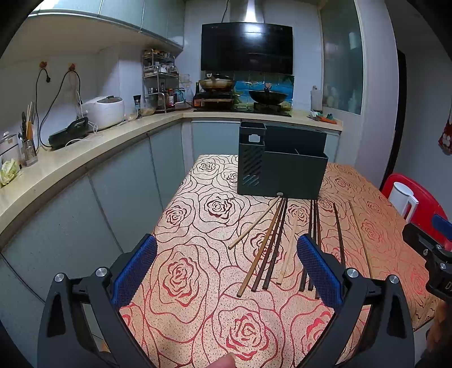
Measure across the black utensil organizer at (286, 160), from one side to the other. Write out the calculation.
Real size ≈ 15.4 cm
Edge pixels: (280, 192), (285, 126)
Size in the image = √((285 − 280)² + (192 − 126)²) = 66 px
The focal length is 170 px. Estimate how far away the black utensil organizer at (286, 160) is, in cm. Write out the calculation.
Depth = focal length × real size ÷ size in the image = 170 × 15.4 ÷ 66 = 39.7 cm
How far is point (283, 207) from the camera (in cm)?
37.7
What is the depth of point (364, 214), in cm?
33.8
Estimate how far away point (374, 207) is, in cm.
36.1
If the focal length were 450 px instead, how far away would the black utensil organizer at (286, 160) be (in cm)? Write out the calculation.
Depth = focal length × real size ÷ size in the image = 450 × 15.4 ÷ 66 = 105.0 cm
